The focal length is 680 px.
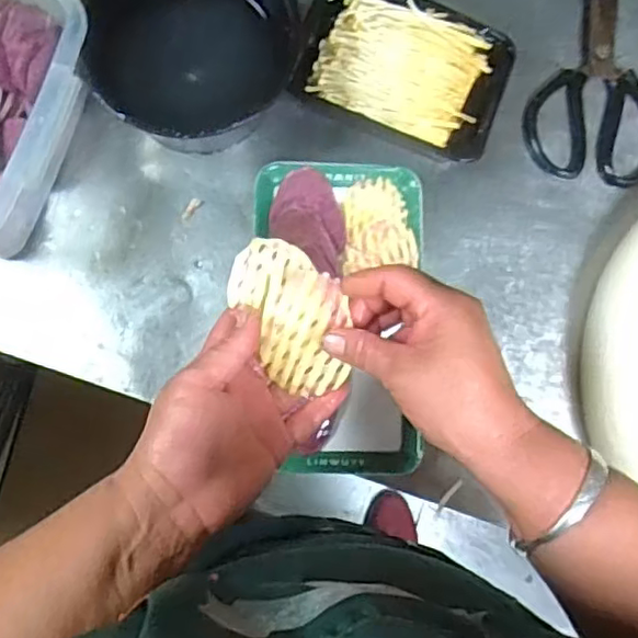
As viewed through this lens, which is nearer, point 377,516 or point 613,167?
point 613,167

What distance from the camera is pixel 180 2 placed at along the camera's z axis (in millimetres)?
555

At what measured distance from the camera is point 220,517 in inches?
14.33

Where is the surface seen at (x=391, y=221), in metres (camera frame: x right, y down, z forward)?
(0.059, -0.079, 0.553)

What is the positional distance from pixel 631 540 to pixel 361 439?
9.63 inches

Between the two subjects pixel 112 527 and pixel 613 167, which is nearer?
pixel 112 527

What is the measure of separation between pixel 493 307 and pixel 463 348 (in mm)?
247

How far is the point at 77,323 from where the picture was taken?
0.839 meters

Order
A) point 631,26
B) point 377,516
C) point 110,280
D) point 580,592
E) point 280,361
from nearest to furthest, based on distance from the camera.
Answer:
point 580,592
point 280,361
point 110,280
point 631,26
point 377,516

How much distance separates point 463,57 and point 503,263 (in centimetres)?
17.9

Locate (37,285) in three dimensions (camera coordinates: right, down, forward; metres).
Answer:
(-0.341, -0.041, 0.814)

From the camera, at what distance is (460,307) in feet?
1.193

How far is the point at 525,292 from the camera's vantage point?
1.943 ft

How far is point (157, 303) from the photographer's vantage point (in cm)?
56.3

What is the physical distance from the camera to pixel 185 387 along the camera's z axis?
36.4 cm

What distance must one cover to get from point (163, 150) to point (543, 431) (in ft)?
1.290

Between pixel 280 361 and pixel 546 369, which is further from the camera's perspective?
pixel 546 369

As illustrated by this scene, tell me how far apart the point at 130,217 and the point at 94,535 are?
1.017 feet

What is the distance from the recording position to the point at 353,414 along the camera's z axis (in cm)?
54.3

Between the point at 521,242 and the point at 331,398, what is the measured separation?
0.867 feet

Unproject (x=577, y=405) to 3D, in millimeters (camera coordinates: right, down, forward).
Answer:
(223, 74, 590)

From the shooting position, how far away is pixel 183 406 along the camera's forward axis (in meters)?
0.360

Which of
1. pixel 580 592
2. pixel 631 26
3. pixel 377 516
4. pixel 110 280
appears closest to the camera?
pixel 580 592
